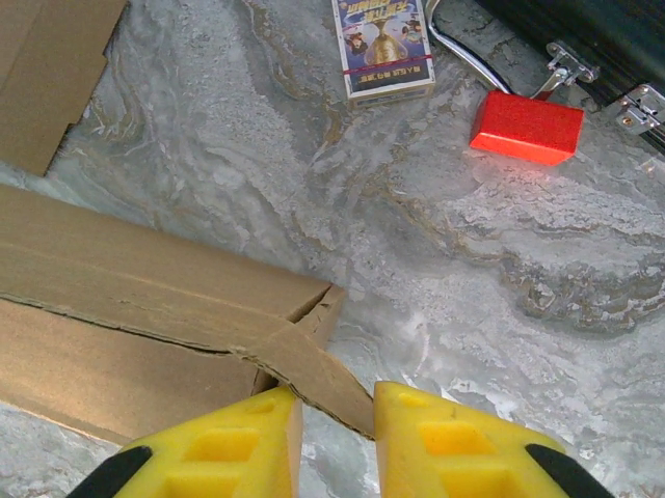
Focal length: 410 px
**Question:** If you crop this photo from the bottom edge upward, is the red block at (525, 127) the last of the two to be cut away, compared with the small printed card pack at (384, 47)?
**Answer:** No

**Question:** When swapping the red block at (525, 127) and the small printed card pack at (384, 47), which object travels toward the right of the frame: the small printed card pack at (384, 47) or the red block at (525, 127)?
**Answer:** The small printed card pack

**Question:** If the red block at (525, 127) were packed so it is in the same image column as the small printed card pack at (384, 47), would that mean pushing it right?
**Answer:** No

